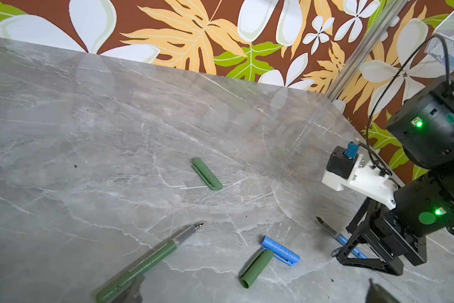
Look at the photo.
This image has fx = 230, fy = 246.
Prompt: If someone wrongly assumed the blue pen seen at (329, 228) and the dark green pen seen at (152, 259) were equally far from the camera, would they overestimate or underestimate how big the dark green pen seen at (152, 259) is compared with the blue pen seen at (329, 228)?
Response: Overestimate

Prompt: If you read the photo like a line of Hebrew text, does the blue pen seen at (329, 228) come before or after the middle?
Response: Before

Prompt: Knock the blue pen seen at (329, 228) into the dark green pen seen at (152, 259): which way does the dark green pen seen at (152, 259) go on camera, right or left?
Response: Left

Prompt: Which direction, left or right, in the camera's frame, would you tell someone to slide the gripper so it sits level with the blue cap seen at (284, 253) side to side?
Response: Right

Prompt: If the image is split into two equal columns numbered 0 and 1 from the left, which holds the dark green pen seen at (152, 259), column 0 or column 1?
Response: Column 0

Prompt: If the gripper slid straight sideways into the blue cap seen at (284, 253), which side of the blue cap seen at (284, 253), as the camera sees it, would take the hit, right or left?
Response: Left

